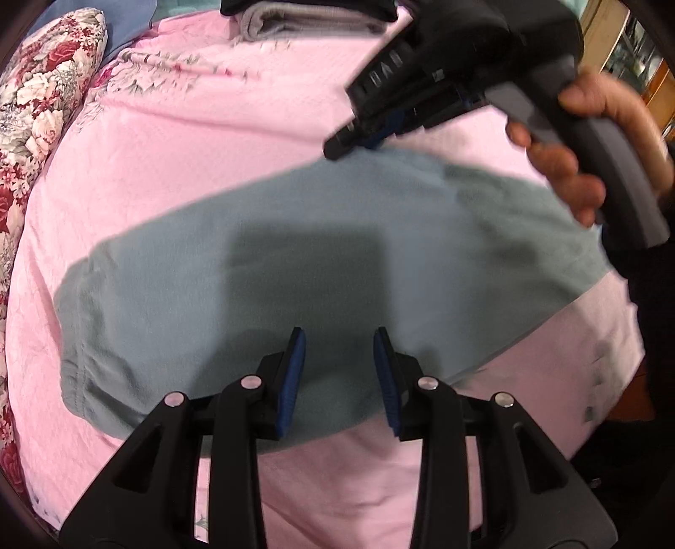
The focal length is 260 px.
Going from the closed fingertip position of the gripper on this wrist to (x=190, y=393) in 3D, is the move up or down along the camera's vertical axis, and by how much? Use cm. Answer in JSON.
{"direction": "down", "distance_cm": 3.3}

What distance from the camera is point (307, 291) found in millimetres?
146

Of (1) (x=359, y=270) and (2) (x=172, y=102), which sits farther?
(2) (x=172, y=102)

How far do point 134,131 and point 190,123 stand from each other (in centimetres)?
7.4

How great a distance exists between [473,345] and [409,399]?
9.6cm

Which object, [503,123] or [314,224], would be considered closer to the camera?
[314,224]

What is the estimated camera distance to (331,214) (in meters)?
0.165

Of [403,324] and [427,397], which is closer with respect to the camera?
[427,397]

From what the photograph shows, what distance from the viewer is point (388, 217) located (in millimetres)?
172

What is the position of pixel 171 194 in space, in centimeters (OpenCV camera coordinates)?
(-12.9, -5.8, 16.7)

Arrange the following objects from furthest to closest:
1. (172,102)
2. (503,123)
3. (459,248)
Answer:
(503,123) > (172,102) > (459,248)

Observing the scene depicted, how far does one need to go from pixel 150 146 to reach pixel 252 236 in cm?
16.2

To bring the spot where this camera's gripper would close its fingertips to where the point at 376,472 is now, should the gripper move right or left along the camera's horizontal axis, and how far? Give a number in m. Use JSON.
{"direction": "right", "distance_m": 0.021}

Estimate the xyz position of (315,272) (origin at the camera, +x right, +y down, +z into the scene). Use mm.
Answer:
(-13, 2, 151)

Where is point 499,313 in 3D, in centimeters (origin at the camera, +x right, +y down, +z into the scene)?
(11.5, 3.2, 15.7)

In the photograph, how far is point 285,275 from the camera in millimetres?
147

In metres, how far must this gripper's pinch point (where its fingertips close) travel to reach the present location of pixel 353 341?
0.013

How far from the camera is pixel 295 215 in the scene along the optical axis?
16.1 cm

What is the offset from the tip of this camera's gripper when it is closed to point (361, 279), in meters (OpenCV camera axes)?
(0.015, -0.028, 0.023)

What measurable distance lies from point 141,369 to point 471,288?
21.6 centimetres

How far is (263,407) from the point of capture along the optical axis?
0.069m

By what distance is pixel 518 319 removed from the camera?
6.17 inches

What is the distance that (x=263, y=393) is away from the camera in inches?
2.84

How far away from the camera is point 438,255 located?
0.552 ft

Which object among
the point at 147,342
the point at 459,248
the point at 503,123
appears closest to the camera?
the point at 147,342

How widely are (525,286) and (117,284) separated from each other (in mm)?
306

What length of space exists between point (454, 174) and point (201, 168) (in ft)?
0.706
